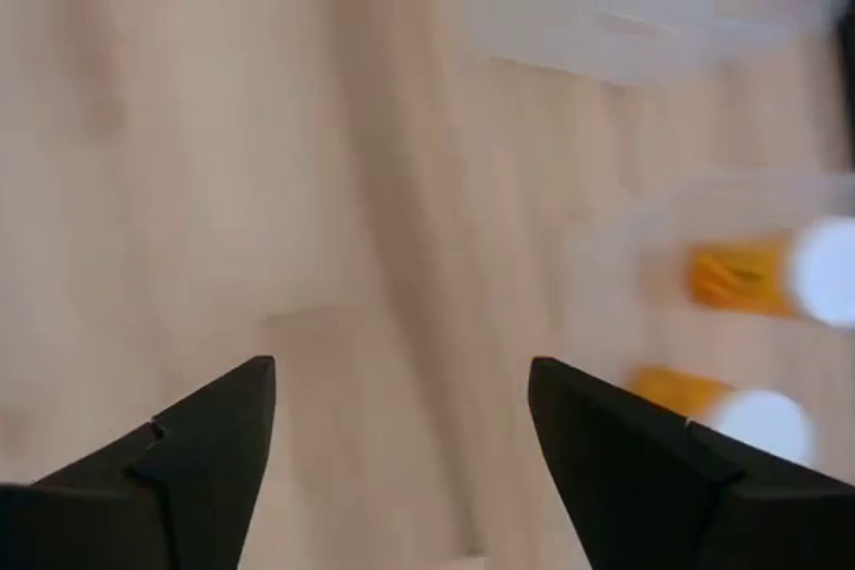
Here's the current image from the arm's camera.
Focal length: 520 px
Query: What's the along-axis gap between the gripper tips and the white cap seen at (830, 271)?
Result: 4.2 inches
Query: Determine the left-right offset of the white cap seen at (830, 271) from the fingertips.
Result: 7.3 inches right
